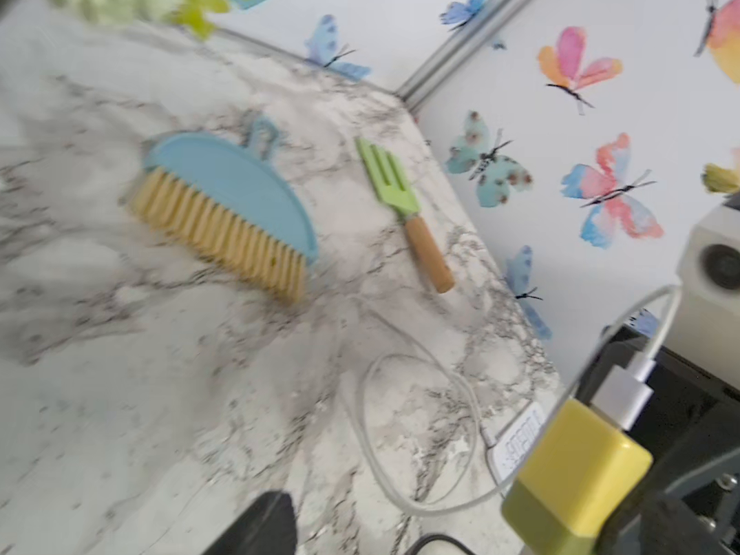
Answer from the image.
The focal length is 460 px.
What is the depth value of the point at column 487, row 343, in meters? Close to 0.521 meters.
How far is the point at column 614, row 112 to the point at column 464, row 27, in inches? It comes to 10.1 inches.
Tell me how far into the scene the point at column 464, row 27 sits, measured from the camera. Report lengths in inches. Close to 26.4 inches.
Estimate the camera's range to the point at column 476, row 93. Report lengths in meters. 0.727 meters.
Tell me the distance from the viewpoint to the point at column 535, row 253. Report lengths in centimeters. Roughly 70.2 centimeters.
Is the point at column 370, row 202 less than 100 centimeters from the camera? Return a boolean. true
